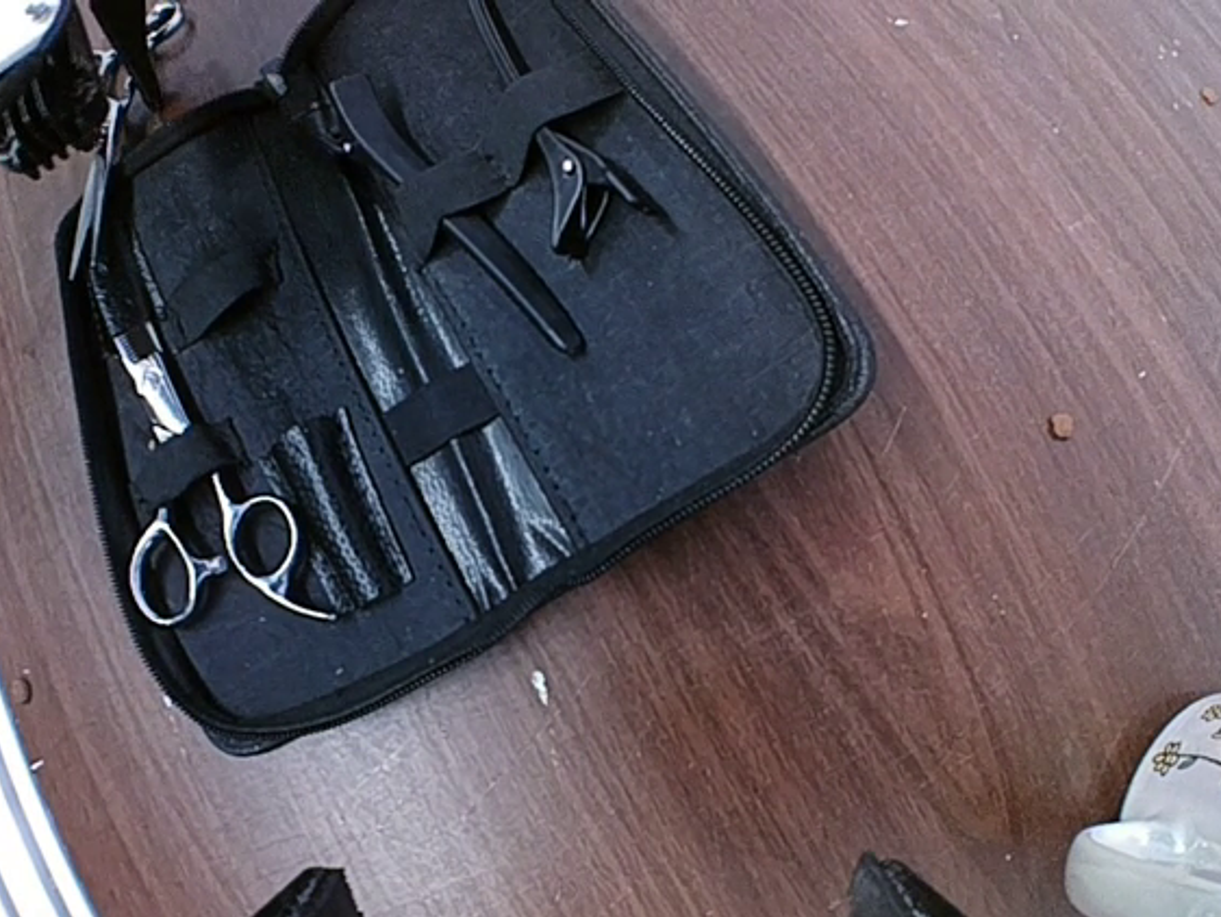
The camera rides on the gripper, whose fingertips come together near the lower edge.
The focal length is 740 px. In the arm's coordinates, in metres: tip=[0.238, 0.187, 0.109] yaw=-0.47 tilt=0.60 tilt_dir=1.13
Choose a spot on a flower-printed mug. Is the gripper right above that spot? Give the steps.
Flower-printed mug: at (1176, 878)
Going straight down, the gripper lands at: (610, 786)
Error right in the picture ≈ 0.123 m
Error up in the picture ≈ -0.022 m
Picture right, in the arm's axes = (cos(yaw), sin(yaw)) = (cos(-0.47), sin(-0.47)) = (0.892, -0.453)
Picture up, in the arm's axes = (-sin(yaw), cos(yaw)) = (0.453, 0.892)
Move = error right * picture right + error up * picture up = 0.123 * (0.892, -0.453) + (-0.022) * (0.453, 0.892) = (0.100, -0.075) m
Goal = tip + move = (0.238, 0.187) + (0.100, -0.075) = (0.338, 0.112) m
Distance to move = sqrt(0.100^2 + (-0.075)^2) = 0.125 m
Lined up (within 0.02 m)? 0.125 >= 0.02, so no
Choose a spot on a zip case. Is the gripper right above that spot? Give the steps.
Zip case: at (466, 298)
Going straight down, the gripper lands at: (610, 786)
Error right in the picture ≈ -0.037 m
Error up in the picture ≈ 0.132 m
Picture right, in the arm's axes = (cos(yaw), sin(yaw)) = (cos(-0.47), sin(-0.47)) = (0.892, -0.453)
Picture up, in the arm's axes = (-sin(yaw), cos(yaw)) = (0.453, 0.892)
Move = error right * picture right + error up * picture up = -0.037 * (0.892, -0.453) + 0.132 * (0.453, 0.892) = (0.027, 0.135) m
Goal = tip + move = (0.238, 0.187) + (0.027, 0.135) = (0.265, 0.322) m
Distance to move = sqrt(0.027^2 + 0.135^2) = 0.138 m
Lined up (within 0.02 m)? 0.138 >= 0.02, so no
